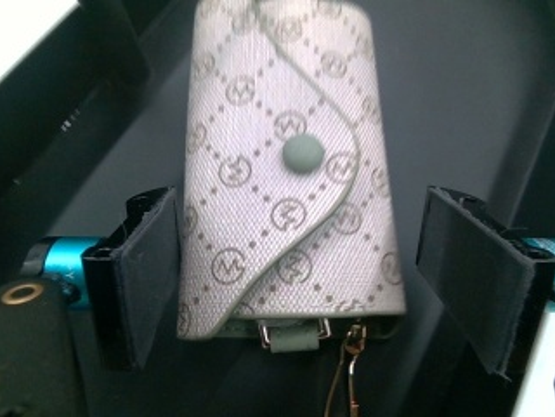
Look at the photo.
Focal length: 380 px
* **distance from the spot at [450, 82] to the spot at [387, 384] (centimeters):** 10.9
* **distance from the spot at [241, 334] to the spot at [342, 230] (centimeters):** 4.0
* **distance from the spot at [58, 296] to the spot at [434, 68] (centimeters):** 14.4
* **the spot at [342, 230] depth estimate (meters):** 0.094
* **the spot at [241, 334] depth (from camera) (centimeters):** 10.2
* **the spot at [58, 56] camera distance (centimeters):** 11.4
